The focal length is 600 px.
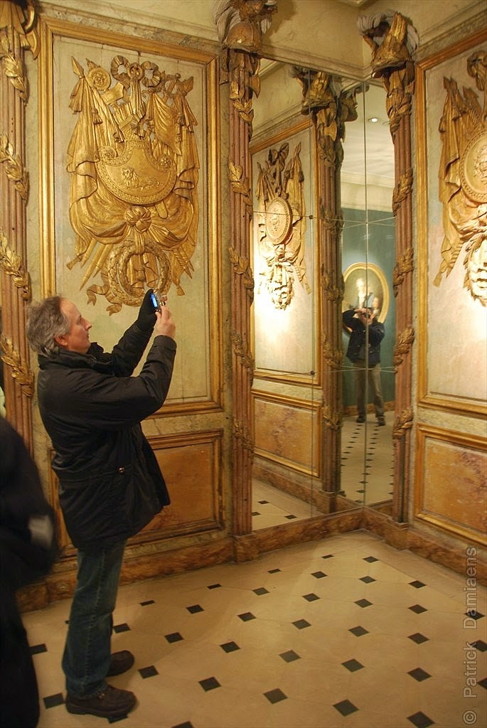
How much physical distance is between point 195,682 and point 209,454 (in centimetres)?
155

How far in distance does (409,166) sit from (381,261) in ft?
2.28

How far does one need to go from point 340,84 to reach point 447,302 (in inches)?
72.6

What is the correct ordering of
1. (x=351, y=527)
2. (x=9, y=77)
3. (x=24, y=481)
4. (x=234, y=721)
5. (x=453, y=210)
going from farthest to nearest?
(x=351, y=527) > (x=453, y=210) > (x=9, y=77) > (x=234, y=721) > (x=24, y=481)

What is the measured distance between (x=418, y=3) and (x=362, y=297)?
6.56 feet

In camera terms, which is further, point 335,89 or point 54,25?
point 335,89

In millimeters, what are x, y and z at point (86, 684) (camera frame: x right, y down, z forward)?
(-665, 1359, 2525)

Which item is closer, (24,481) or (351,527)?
(24,481)

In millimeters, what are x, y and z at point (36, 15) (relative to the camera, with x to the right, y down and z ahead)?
(-1148, -1935, 3311)

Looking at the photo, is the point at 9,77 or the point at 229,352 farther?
the point at 229,352

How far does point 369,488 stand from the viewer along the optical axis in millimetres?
4727

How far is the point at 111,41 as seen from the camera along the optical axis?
11.7 ft

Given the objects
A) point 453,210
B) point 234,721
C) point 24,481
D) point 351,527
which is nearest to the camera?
point 24,481

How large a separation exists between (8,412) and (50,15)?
89.2 inches

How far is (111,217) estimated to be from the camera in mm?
3652

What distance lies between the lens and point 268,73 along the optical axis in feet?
13.4

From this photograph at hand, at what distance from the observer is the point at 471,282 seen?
3770mm

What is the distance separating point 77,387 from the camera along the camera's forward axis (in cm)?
228

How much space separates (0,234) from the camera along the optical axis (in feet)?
10.8

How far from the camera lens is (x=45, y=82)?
3393 mm

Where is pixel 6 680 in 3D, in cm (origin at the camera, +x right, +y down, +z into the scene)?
(-49, 65, 122)

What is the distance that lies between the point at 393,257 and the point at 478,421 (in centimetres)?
134

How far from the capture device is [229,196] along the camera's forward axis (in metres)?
4.00
